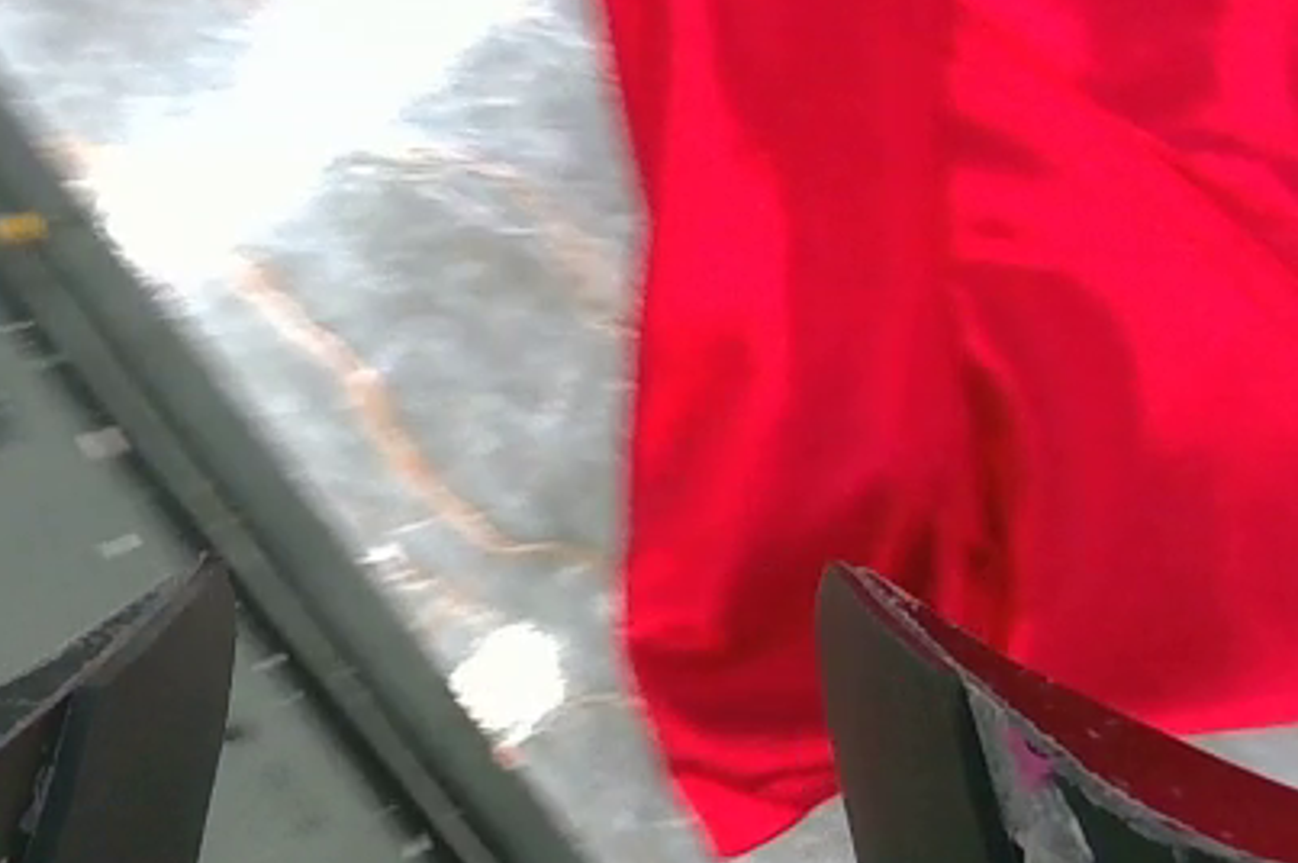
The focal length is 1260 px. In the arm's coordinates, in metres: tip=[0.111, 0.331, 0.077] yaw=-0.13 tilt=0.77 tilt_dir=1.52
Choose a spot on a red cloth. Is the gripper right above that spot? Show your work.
Red cloth: pixel (1093, 8)
Spot straight below the gripper: (556, 504)
Error right in the picture ≈ 0.086 m
Error up in the picture ≈ 0.080 m
Picture right, in the arm's axes = (cos(yaw), sin(yaw)) = (cos(-0.13), sin(-0.13)) = (0.992, -0.130)
Picture up, in the arm's axes = (-sin(yaw), cos(yaw)) = (0.130, 0.992)
Move = error right × picture right + error up × picture up = 0.086 × (0.992, -0.130) + 0.080 × (0.130, 0.992) = (0.096, 0.068) m
New position = tip + move = (0.111, 0.331) + (0.096, 0.068) = (0.207, 0.399) m
Distance to move = √(0.096² + 0.068²) = 0.118 m
Lined up (within 0.02 m)? 0.118 ≥ 0.02, so no
